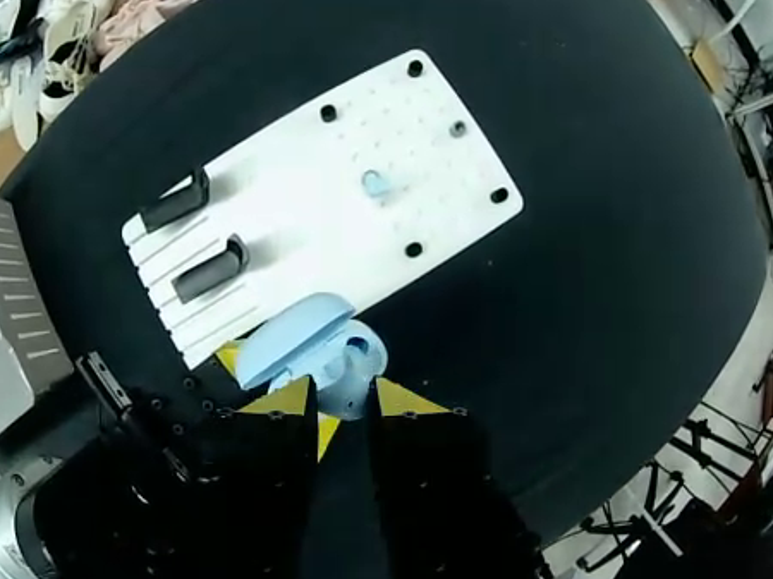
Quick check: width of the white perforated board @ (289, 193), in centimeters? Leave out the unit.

15.8

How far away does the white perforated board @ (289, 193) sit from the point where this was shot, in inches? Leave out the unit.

10.5

